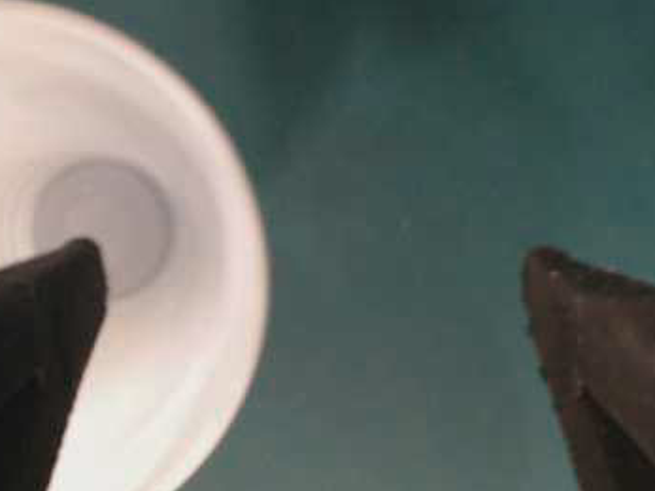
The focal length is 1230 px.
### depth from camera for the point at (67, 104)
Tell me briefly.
It's about 217 millimetres away.

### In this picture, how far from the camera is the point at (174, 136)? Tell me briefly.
Approximately 215 millimetres.

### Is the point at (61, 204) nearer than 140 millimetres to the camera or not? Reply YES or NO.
NO

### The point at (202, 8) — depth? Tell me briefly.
It's roughly 244 millimetres from the lens.

